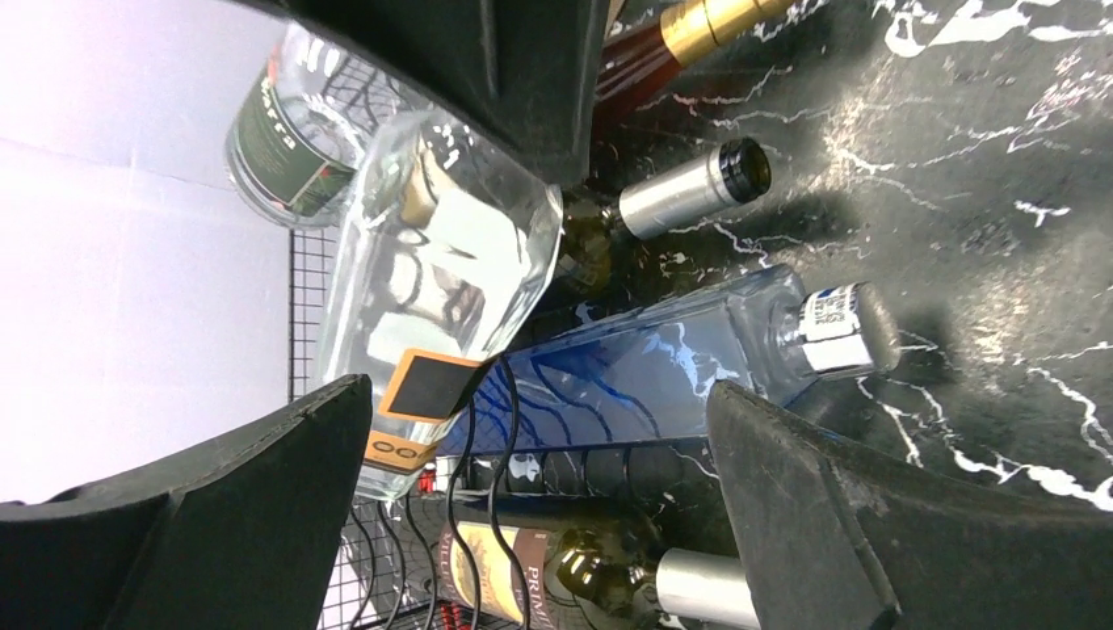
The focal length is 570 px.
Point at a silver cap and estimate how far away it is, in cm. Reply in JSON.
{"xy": [848, 327], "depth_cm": 19.3}
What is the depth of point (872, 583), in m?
0.074
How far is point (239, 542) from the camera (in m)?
0.086
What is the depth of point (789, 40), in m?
0.295
